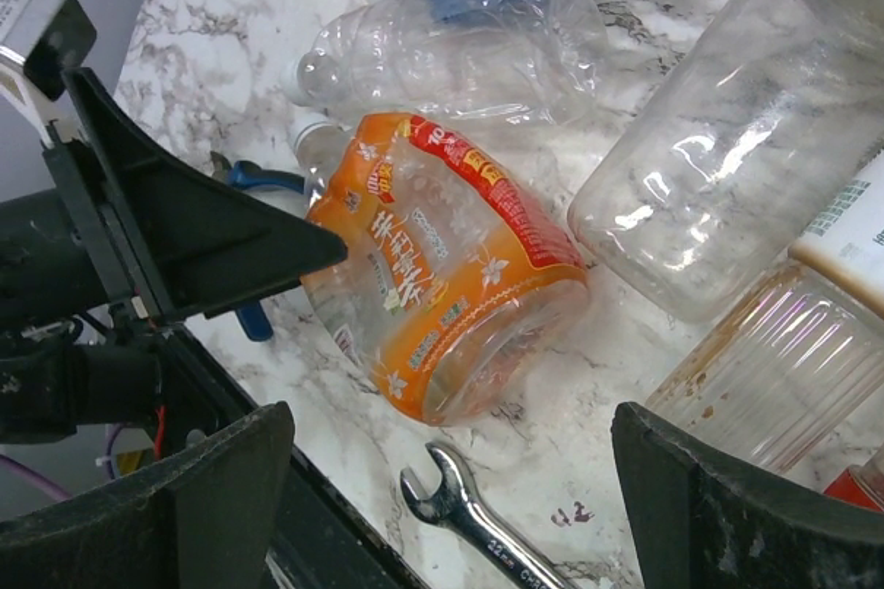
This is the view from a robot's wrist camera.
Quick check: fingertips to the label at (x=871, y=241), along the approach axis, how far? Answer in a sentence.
The forward distance from the fingertips along the tool axis to the label at (x=871, y=241) is 0.051 metres.

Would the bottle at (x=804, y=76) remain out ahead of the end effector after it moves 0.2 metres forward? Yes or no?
no

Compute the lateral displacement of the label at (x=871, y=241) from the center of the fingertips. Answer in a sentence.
I need to move sideways to line up with the label at (x=871, y=241), and the move is 0.127 metres right.

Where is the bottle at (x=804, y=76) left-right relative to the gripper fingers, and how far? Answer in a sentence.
Lining my fingers up with the bottle at (x=804, y=76) takes a sideways move of 0.111 metres right.

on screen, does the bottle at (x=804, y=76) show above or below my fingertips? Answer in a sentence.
In the photo, the bottle at (x=804, y=76) is above the fingertips.

